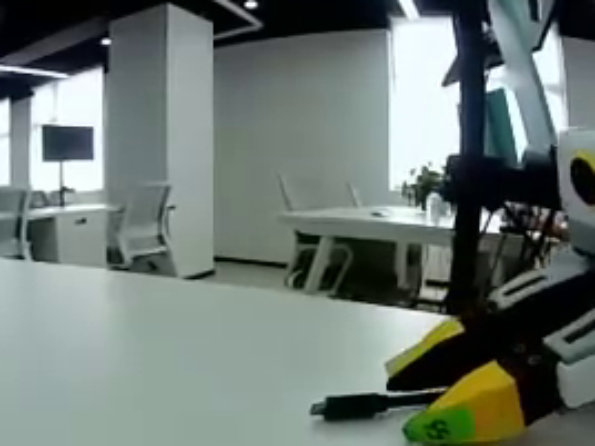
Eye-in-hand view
What distance is the surface at 376,444 from the camera at?

0.17 m

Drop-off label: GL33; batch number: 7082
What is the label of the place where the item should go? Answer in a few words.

Label GL33

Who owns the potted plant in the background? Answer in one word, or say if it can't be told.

Unknown

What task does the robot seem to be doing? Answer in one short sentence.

It seems to be handling a black cable on the table.

For the log: distance between the surface at 327,78 and the surface at 367,189?

1.20 m

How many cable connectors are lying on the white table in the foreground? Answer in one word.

One

